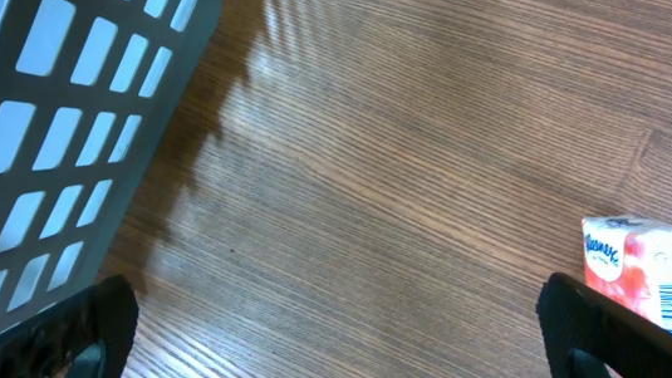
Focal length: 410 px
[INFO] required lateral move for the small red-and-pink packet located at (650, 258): Right.
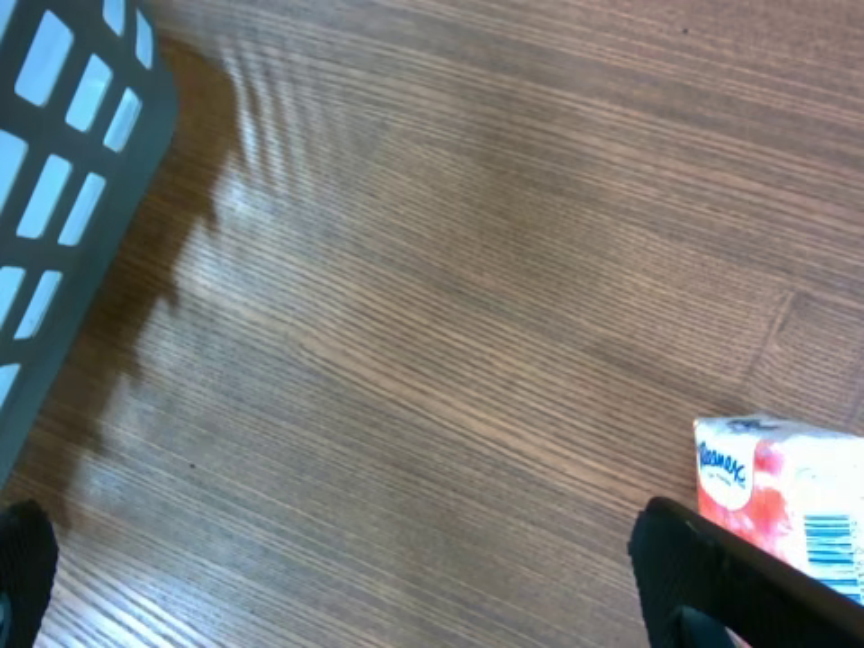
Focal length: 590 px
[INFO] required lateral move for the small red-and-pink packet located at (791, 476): Right.
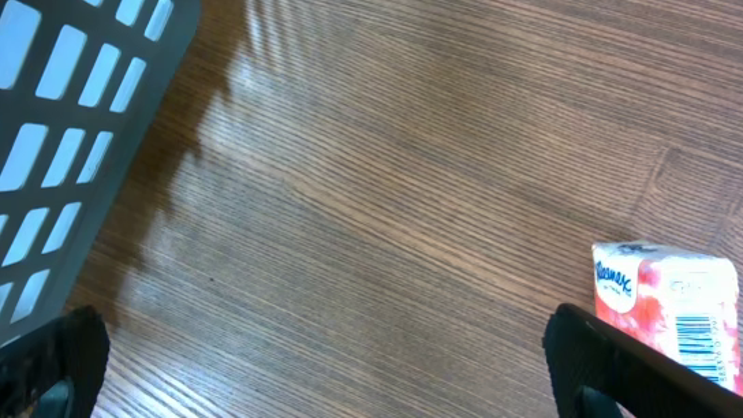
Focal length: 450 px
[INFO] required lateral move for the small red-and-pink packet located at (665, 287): Right.
